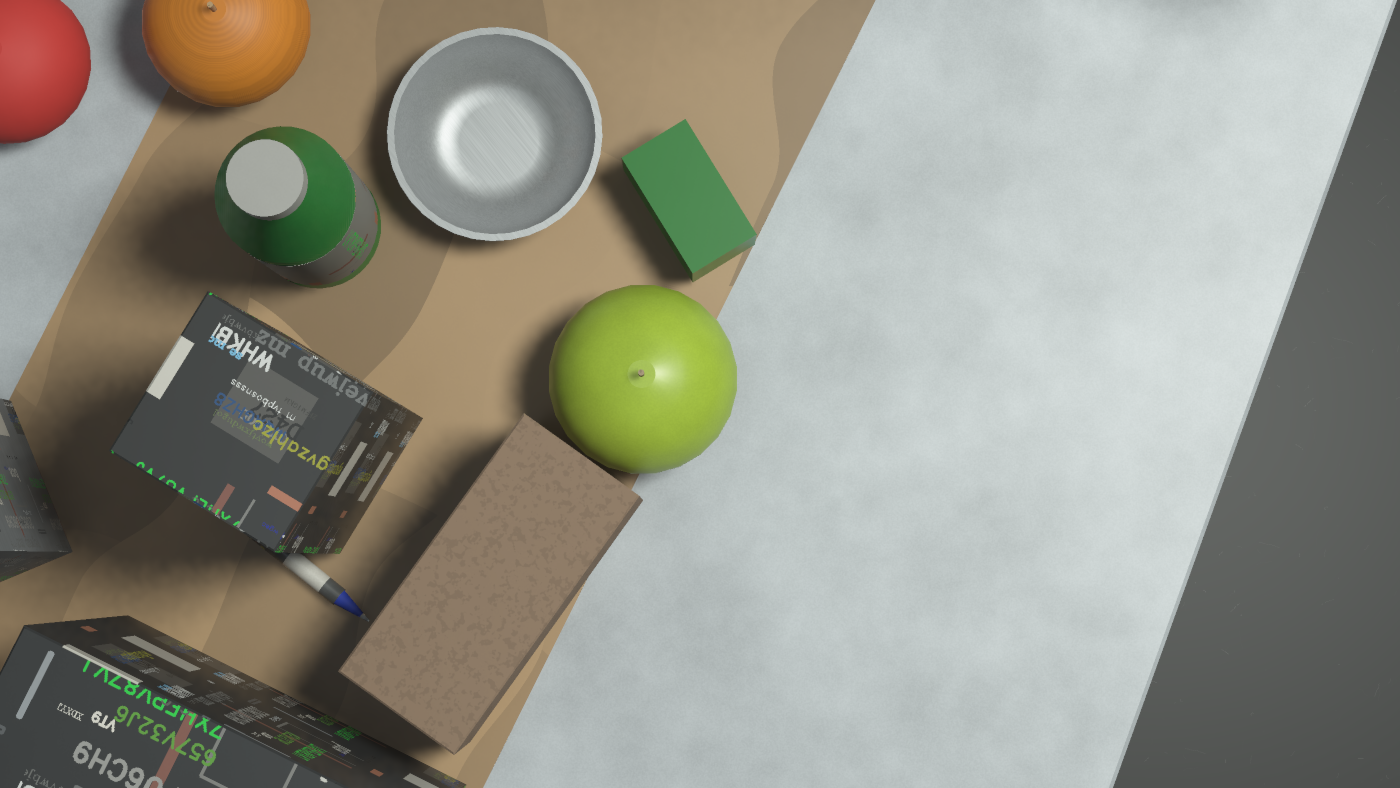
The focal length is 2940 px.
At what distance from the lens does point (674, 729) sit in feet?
4.228

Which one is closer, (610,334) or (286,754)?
(286,754)

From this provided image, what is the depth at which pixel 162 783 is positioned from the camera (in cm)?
108.5

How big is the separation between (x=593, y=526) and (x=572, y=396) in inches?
2.44

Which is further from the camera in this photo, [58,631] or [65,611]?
[65,611]

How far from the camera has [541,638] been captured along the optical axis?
4.102 ft

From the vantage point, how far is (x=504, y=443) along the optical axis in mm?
1205

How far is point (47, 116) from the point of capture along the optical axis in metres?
1.258

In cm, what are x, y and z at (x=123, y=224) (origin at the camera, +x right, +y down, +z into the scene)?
(-25.5, -7.5, 130.0)

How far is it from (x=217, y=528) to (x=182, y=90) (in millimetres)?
192

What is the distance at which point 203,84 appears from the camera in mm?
1251

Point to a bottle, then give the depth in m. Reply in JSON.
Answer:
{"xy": [297, 207], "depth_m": 1.147}

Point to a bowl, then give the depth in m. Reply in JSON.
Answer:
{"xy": [494, 134], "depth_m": 1.298}

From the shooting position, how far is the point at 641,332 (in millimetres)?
1225

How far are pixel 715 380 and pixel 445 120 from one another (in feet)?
0.582

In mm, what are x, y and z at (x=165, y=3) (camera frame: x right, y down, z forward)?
(-226, -165, 1244)

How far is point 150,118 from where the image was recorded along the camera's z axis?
1.303 meters

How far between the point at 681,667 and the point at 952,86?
0.284m

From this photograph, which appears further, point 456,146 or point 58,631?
point 456,146
